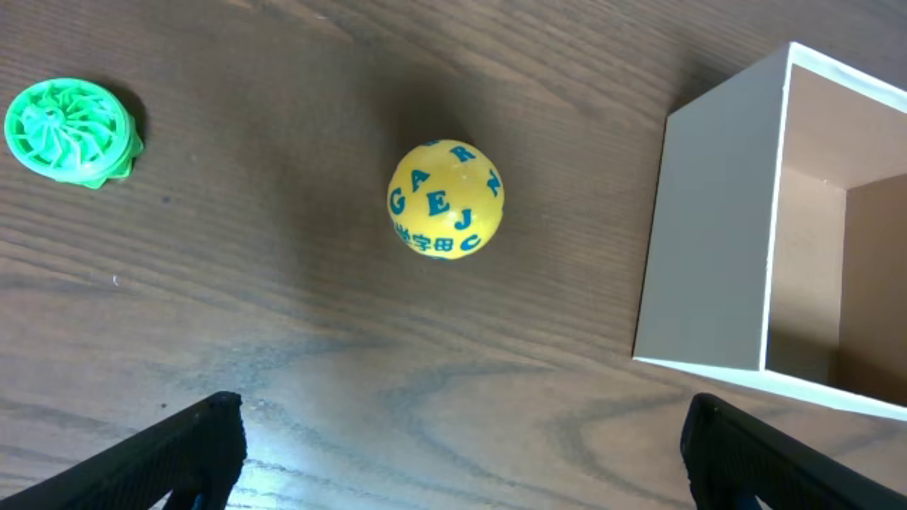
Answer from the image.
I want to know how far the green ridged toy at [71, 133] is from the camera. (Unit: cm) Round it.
Roughly 22 centimetres from the viewpoint.

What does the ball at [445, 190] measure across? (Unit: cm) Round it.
It measures about 6 centimetres.

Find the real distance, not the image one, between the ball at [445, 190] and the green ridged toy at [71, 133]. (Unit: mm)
Somewhere around 186 millimetres.

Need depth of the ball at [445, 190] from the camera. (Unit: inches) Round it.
The depth is 9 inches.

